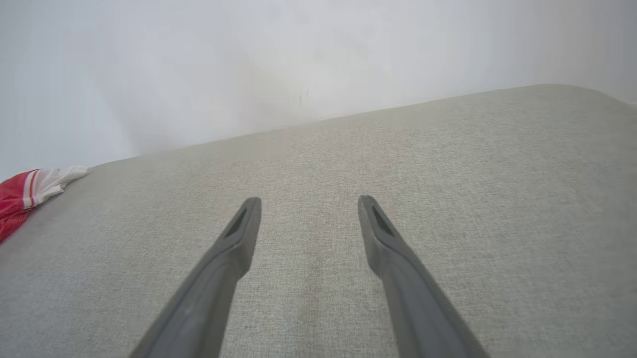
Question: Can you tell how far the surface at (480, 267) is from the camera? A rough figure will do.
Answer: Roughly 16 centimetres.

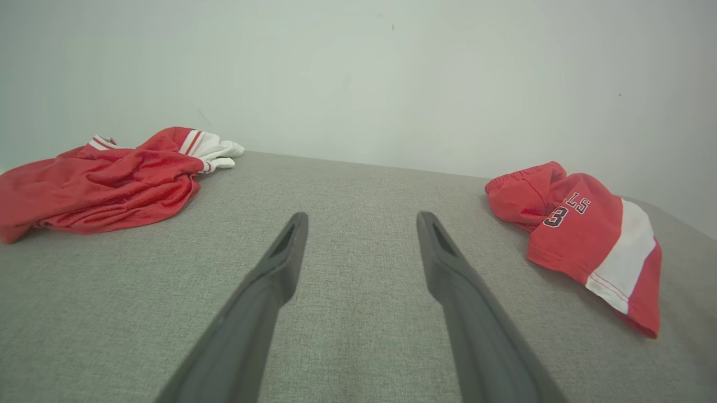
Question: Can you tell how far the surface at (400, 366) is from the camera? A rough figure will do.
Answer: Roughly 20 centimetres.

